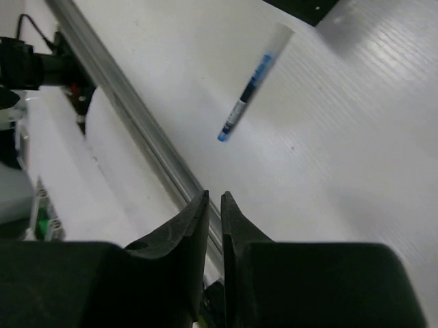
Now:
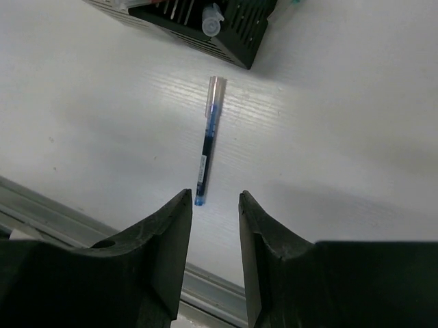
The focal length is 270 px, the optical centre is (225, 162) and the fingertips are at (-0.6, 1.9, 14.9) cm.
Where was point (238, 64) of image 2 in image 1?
[303, 18]
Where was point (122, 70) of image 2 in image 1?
out of view
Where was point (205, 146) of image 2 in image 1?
[245, 93]
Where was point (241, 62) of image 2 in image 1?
[305, 17]
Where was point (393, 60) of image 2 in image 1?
out of view
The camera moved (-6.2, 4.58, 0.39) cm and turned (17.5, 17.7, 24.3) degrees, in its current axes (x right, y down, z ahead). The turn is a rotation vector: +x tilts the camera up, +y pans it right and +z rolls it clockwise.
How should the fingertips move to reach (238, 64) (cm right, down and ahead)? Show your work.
In image 1: (303, 18)
Lens distortion: small
With the camera's turn undone = (303, 18) rotated by (-17.5, -17.7, -24.3) degrees = (174, 111)
Parallax in x = 174 - 238 = -64 px
Pixels from centre = 174 - 225 = -51 px
Depth = (focal length * move right - pixels from centre * move ahead) / parallax = (270 * (-6.2) - (-51) * 0.39) / (-64) = (-1674 - (-19.89)) / (-64) = -1654.11 / (-64) = 25.8 cm
Right of the camera = (x - centre x) * depth / focal length = (238 - 225) * 25.8 / 270 = 1.2 cm
Down from the camera = (y - centre y) * depth / focal length = (64 - 162) * 25.8 / 270 = -9.4 cm
From the fingertips = (right, down, depth) - fingertips = (1.2, -9.4, 25.8) - (-0.6, 1.9, 14.9) = (1.8, -11.3, 10.9) cm
Between the fingers? no
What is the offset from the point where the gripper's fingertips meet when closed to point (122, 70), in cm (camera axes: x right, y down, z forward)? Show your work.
In image 1: out of view, so can't triangulate
Depth: about 32.0 cm
Right of the camera = (x - centre x) * depth / focal length = (122 - 225) * 32.0 / 270 = -12.2 cm
Down from the camera = (y - centre y) * depth / focal length = (70 - 162) * 32.0 / 270 = -10.9 cm
From the fingertips = (right, down, depth) - fingertips = (-12.2, -10.9, 32.0) - (-0.6, 1.9, 14.9) = (-11.6, -12.8, 17.1) cm
Between the fingers? no
